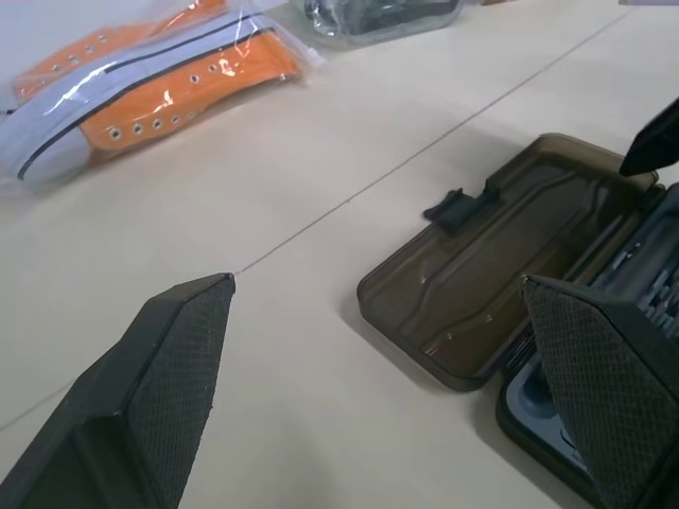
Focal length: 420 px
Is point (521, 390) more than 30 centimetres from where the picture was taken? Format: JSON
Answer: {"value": false}
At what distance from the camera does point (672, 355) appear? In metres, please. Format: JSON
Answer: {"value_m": 0.063}
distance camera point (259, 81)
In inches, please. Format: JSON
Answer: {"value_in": 14.8}
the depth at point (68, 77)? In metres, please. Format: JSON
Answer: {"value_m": 0.308}
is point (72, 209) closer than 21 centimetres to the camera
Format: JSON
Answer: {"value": false}
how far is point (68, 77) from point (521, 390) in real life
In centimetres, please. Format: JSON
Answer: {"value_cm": 36.2}
